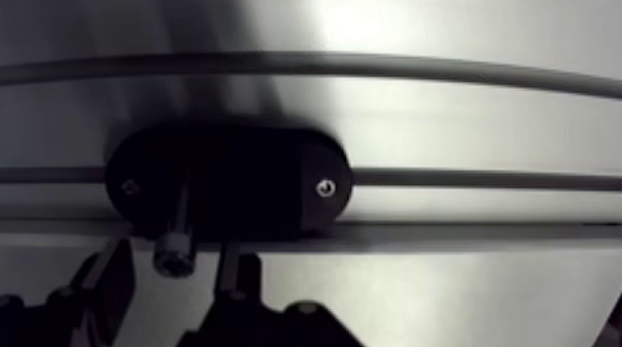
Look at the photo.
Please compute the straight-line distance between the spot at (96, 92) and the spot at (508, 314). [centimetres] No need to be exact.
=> My estimate is 23 centimetres.
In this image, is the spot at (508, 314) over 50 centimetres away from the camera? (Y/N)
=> N
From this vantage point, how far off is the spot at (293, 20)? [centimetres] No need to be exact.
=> Somewhere near 18 centimetres.
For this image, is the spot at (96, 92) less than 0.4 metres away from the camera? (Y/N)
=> Y
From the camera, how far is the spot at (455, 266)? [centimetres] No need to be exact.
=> The depth is 23 centimetres.
